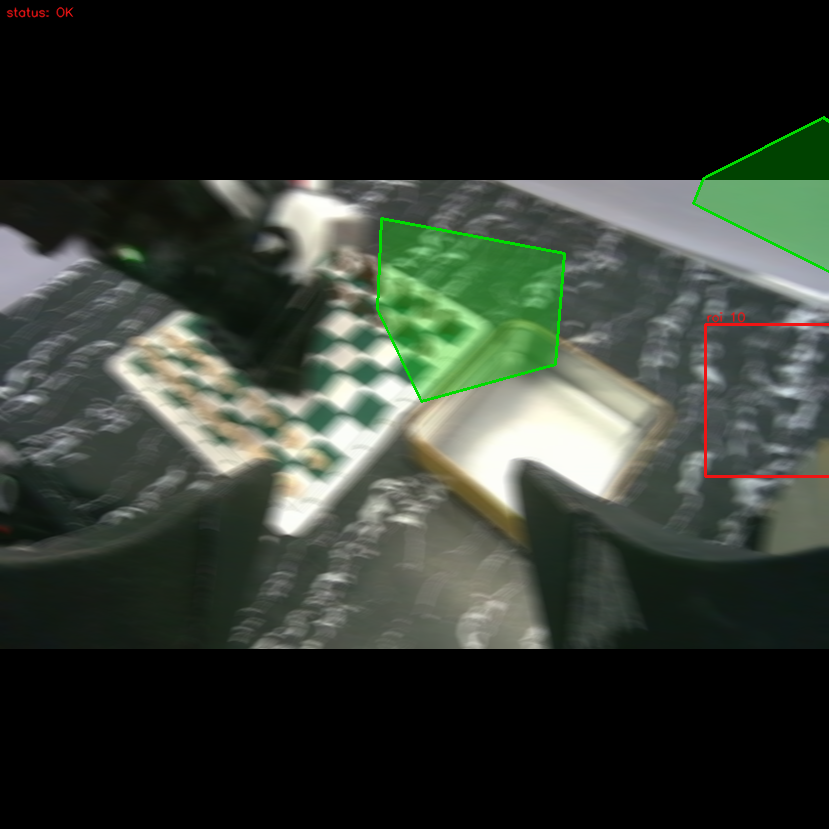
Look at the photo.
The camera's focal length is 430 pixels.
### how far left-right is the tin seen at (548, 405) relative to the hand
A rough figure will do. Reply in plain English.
155 mm to the right, roughly.

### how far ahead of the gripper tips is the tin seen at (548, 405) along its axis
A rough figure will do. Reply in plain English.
Close to 224 mm.

